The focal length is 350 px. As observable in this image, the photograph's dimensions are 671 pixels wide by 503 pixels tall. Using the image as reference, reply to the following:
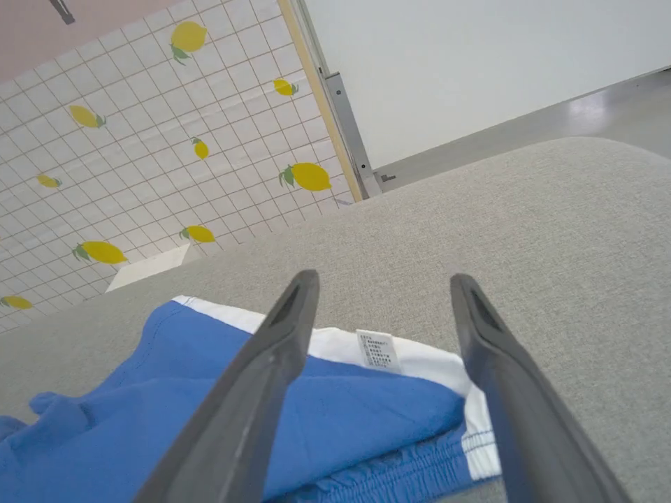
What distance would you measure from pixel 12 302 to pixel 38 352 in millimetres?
917

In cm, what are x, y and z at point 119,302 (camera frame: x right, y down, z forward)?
(-23.6, 5.6, 40.3)

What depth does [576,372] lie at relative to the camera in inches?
6.61

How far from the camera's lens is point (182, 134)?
80.2 centimetres

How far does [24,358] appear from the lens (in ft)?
1.250

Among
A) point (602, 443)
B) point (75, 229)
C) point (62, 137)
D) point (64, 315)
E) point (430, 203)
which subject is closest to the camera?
point (602, 443)

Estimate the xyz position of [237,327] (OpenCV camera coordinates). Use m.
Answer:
(-0.076, 0.059, 0.280)

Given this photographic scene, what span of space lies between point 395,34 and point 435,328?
88.5 centimetres

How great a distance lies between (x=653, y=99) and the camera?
937mm

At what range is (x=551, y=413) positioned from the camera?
62 millimetres

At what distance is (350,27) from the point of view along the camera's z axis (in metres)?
0.848

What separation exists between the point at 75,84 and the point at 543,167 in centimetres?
87.1

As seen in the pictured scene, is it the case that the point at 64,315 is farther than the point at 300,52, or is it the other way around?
the point at 300,52

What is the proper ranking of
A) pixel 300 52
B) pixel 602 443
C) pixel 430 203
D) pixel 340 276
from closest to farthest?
pixel 602 443, pixel 340 276, pixel 430 203, pixel 300 52

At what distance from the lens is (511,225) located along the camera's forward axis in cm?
26.9

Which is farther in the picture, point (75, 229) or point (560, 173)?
point (75, 229)

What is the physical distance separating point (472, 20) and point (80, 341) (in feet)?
3.387

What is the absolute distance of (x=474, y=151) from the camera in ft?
3.550

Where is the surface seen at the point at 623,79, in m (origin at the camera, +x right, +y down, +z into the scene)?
(0.873, -0.523, 0.942)

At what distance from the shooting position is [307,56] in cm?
72.2

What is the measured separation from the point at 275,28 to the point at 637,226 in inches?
27.92

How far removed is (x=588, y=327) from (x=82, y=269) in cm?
116.7

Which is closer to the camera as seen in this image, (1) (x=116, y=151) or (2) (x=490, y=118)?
(1) (x=116, y=151)
